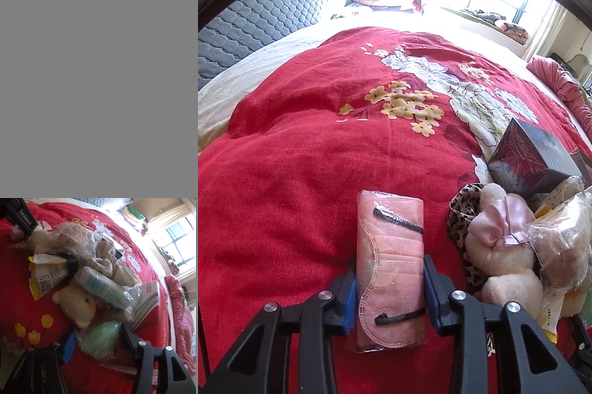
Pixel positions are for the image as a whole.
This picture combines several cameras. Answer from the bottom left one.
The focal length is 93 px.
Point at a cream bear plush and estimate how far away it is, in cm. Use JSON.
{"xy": [78, 305], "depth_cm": 10.4}
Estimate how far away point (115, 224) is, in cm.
45.6
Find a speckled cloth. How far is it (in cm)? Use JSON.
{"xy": [111, 261], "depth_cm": 11.8}
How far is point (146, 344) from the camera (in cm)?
7.1
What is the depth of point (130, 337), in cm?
8.4
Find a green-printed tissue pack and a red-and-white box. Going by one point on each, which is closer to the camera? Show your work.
Green-printed tissue pack: pixel (102, 287), depth: about 9.9 cm
Red-and-white box: pixel (147, 302), depth: about 14.1 cm
Compare the depths: 9.9 < 14.1
Answer: green-printed tissue pack
